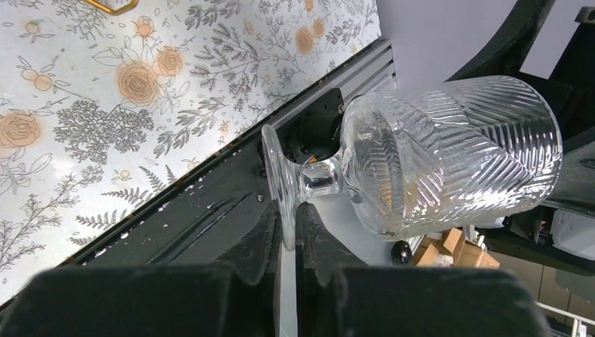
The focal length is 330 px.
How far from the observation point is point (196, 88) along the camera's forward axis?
0.368 metres

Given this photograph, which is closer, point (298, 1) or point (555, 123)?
point (555, 123)

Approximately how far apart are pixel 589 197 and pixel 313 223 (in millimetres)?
137

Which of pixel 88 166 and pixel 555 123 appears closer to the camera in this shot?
pixel 555 123

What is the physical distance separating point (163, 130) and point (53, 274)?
0.339 m

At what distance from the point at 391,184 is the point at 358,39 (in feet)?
1.765

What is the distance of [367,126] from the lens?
5.05 inches

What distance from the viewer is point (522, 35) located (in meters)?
0.210

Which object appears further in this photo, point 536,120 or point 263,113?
point 263,113

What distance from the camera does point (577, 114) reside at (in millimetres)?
203

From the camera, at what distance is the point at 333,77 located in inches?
21.76

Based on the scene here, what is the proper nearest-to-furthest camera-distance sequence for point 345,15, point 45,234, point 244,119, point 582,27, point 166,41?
point 582,27 → point 45,234 → point 166,41 → point 244,119 → point 345,15

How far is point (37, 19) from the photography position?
258mm

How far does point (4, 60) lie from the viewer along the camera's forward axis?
246 mm

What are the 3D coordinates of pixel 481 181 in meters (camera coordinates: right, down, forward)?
(0.070, 0.005, 0.122)

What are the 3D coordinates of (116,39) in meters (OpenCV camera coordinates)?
(-0.169, -0.120, 0.301)

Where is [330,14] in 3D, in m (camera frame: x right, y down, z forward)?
(0.052, -0.250, 0.524)

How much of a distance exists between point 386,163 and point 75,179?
29.0 centimetres

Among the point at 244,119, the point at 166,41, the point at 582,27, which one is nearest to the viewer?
the point at 582,27

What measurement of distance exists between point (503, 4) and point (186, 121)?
1.783 feet

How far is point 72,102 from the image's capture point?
28.2 cm

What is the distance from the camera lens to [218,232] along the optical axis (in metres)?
0.411

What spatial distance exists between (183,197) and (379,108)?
30.0 cm
